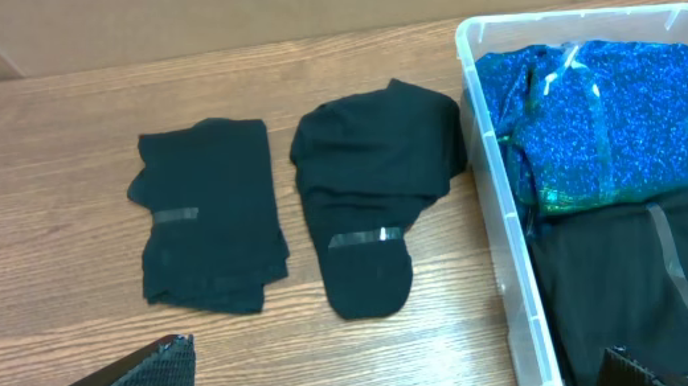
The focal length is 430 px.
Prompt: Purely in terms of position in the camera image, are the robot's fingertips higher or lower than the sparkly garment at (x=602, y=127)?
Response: lower

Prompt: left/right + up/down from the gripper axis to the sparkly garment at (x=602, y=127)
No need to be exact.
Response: 0.18 m to the right and 0.03 m down

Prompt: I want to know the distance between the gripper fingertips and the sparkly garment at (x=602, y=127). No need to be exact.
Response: approx. 0.35 m

